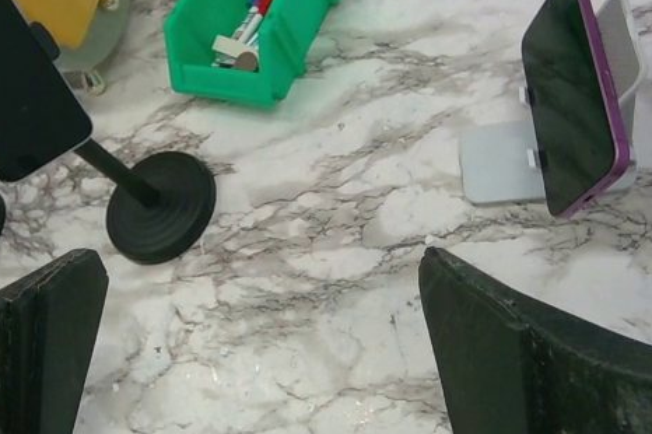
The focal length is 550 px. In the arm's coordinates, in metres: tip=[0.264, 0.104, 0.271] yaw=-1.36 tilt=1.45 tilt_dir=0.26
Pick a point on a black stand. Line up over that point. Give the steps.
Black stand: at (161, 202)
Spot straight below the gripper: (425, 420)
Error right in the picture ≈ -0.203 m
Error up in the picture ≈ 0.197 m
Picture right, in the arm's axes = (cos(yaw), sin(yaw)) = (cos(-1.36), sin(-1.36)) = (0.209, -0.978)
Picture up, in the arm's axes = (-sin(yaw), cos(yaw)) = (0.978, 0.209)
Move = error right * picture right + error up * picture up = -0.203 * (0.209, -0.978) + 0.197 * (0.978, 0.209) = (0.150, 0.240) m
Goal = tip + move = (0.264, 0.104) + (0.150, 0.240) = (0.414, 0.344) m
Length of the move = sqrt(0.150^2 + 0.240^2) = 0.283 m
Lined up before moving (within 0.02 m)? 0.283 >= 0.02, so no
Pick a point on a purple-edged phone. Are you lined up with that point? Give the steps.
Purple-edged phone: at (578, 123)
Spot straight below the gripper: (425, 420)
Error right in the picture ≈ 0.122 m
Error up in the picture ≈ 0.132 m
Picture right, in the arm's axes = (cos(yaw), sin(yaw)) = (cos(-1.36), sin(-1.36)) = (0.209, -0.978)
Picture up, in the arm's axes = (-sin(yaw), cos(yaw)) = (0.978, 0.209)
Move = error right * picture right + error up * picture up = 0.122 * (0.209, -0.978) + 0.132 * (0.978, 0.209) = (0.155, -0.092) m
Goal = tip + move = (0.264, 0.104) + (0.155, -0.092) = (0.419, 0.012) m
Length of the move = sqrt(0.155^2 + (-0.092)^2) = 0.180 m
Lined up (within 0.02 m)? 0.180 >= 0.02, so no
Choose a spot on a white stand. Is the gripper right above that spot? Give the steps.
White stand: at (497, 153)
Spot straight below the gripper: (425, 420)
Error right in the picture ≈ 0.082 m
Error up in the picture ≈ 0.179 m
Picture right, in the arm's axes = (cos(yaw), sin(yaw)) = (cos(-1.36), sin(-1.36)) = (0.209, -0.978)
Picture up, in the arm's axes = (-sin(yaw), cos(yaw)) = (0.978, 0.209)
Move = error right * picture right + error up * picture up = 0.082 * (0.209, -0.978) + 0.179 * (0.978, 0.209) = (0.192, -0.043) m
Goal = tip + move = (0.264, 0.104) + (0.192, -0.043) = (0.456, 0.061) m
Length of the move = sqrt(0.192^2 + (-0.043)^2) = 0.197 m
Lined up (within 0.02 m)? 0.197 >= 0.02, so no
